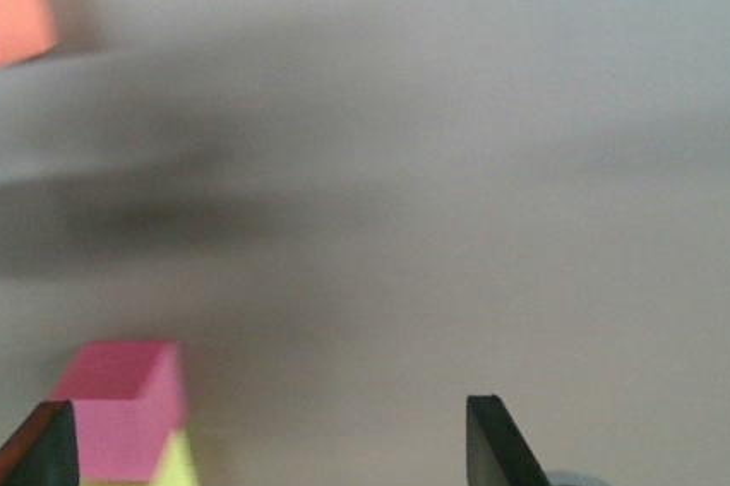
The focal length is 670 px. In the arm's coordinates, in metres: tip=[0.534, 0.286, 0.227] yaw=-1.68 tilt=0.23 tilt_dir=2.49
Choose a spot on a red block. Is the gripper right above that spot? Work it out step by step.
Red block: pixel (122, 406)
Spot straight below the gripper: (342, 145)
Offset right in the image ~ -0.120 m
Offset up in the image ~ -0.138 m
Image right, in the arm's axes = (cos(yaw), sin(yaw)) = (cos(-1.68), sin(-1.68)) = (-0.109, -0.994)
Image up, in the arm's axes = (-sin(yaw), cos(yaw)) = (0.994, -0.109)
Move = offset right * image right + offset up * image up = -0.120 * (-0.109, -0.994) + (-0.138) * (0.994, -0.109) = (-0.124, 0.134) m
Goal = tip + move = (0.534, 0.286) + (-0.124, 0.134) = (0.410, 0.420) m
Length of the move = sqrt((-0.124)**2 + 0.134**2) = 0.183 m
Lined up (within 0.02 m)? 0.183 >= 0.02, so no
